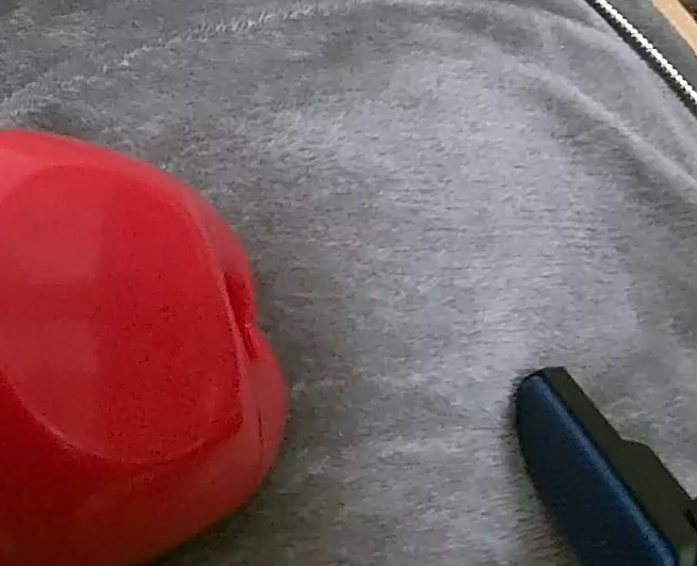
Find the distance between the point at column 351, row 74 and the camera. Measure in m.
0.125 metres
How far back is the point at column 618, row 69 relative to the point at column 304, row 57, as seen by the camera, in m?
0.026 metres
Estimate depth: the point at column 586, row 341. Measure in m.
0.108 metres
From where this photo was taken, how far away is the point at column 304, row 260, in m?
0.106 metres
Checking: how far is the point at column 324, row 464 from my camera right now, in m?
0.092 metres
